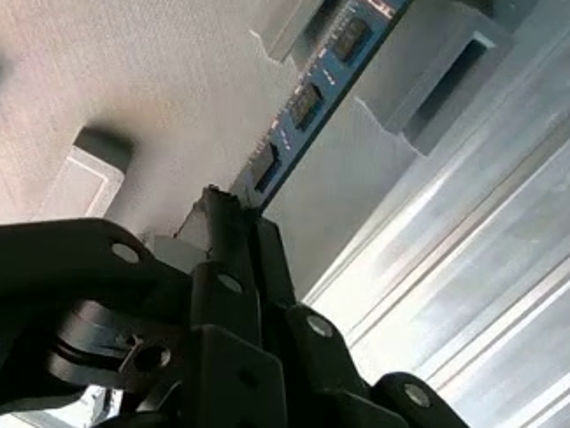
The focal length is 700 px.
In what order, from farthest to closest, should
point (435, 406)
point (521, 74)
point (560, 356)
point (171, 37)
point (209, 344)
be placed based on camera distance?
point (560, 356) → point (521, 74) → point (171, 37) → point (435, 406) → point (209, 344)

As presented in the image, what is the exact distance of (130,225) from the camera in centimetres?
21.7

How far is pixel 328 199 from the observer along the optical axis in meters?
0.221

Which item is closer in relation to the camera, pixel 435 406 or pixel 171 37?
pixel 435 406

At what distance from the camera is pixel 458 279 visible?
9.59 inches

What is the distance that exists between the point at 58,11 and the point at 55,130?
0.111 ft

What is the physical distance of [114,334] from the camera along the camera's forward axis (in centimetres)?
10.9

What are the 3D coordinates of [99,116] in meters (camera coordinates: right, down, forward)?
(-0.054, -0.029, 0.202)

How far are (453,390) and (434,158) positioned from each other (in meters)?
0.093

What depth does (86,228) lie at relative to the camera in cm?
11.6

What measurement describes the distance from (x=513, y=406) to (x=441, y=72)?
0.145 m

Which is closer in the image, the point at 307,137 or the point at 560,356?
the point at 307,137

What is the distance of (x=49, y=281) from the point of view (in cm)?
9.9

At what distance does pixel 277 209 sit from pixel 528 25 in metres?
0.086

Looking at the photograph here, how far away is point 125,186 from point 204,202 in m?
0.058

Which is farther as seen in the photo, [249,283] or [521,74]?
[521,74]

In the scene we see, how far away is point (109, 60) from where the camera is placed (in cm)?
19.6

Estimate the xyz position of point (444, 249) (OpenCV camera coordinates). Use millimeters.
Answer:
(52, 12, 238)

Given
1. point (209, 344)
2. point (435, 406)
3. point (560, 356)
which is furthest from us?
point (560, 356)

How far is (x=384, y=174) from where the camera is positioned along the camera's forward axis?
0.219 m

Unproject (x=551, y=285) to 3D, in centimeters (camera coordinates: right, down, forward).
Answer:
(8.9, 2.5, 24.8)

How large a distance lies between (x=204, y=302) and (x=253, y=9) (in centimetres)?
10.7

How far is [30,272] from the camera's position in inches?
3.83
